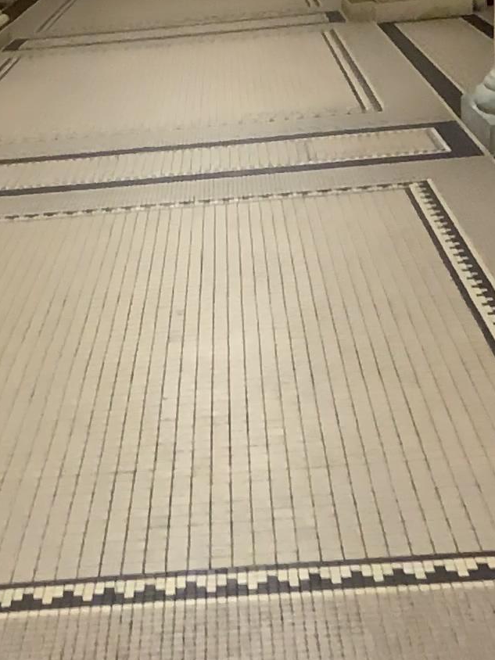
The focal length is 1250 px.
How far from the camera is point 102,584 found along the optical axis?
243 cm

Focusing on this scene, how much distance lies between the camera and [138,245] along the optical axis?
449cm

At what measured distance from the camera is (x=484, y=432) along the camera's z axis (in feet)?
9.56

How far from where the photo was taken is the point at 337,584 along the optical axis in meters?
2.37

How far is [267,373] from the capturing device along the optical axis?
10.9 ft

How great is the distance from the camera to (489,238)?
4251 mm

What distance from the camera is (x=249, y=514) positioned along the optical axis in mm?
2644

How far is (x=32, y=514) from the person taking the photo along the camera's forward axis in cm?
271

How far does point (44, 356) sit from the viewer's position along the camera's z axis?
355 cm
